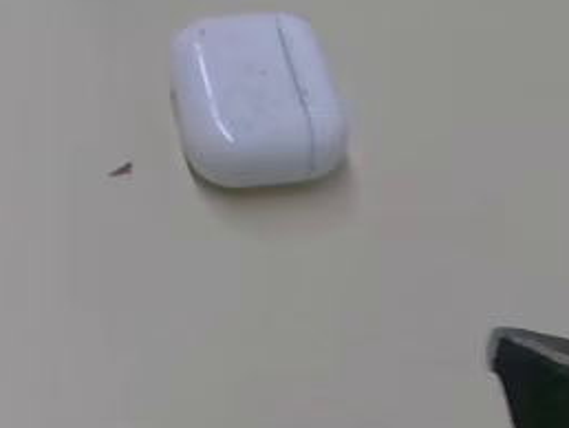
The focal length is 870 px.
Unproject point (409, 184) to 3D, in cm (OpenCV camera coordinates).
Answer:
(3.3, -0.8, 24.1)

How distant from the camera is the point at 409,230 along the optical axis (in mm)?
234

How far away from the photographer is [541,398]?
93 millimetres

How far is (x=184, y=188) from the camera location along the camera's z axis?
22.5 cm

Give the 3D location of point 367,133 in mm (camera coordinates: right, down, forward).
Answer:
(22, -22, 247)

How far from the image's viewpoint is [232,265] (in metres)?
0.216

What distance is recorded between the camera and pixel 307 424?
0.652 feet

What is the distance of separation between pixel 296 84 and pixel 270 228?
4.0 cm

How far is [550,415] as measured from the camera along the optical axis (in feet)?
0.299

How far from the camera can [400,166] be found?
244mm

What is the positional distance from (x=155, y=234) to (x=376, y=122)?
0.240 feet

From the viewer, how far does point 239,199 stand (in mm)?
227

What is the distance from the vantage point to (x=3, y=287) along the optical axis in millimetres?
200

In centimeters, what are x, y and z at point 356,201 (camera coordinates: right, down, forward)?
(1.8, -0.3, 23.5)
